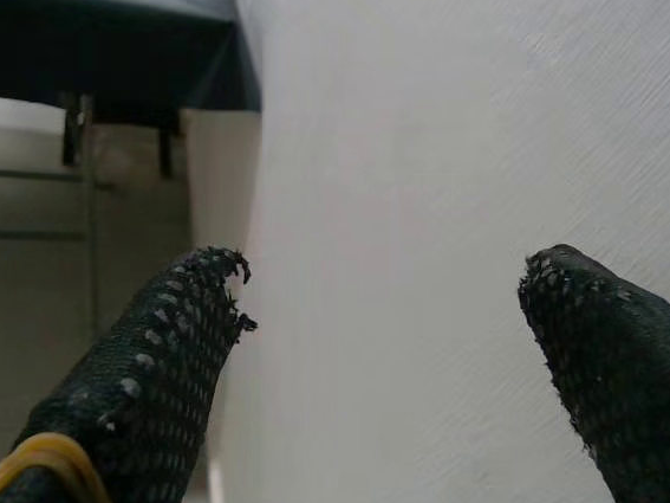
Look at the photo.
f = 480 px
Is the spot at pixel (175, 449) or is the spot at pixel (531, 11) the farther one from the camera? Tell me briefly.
The farther one is the spot at pixel (531, 11).

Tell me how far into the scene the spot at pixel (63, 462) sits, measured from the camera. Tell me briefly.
53 mm from the camera.

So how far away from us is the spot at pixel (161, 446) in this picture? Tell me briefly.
The camera is 63 mm from the spot at pixel (161, 446).

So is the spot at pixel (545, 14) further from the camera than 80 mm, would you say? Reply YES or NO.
YES

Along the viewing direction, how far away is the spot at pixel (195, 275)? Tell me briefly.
About 82 mm.

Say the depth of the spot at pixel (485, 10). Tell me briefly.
It's roughly 181 mm from the lens.

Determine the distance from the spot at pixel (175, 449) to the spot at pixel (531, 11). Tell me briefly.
Straight line: 170 mm.

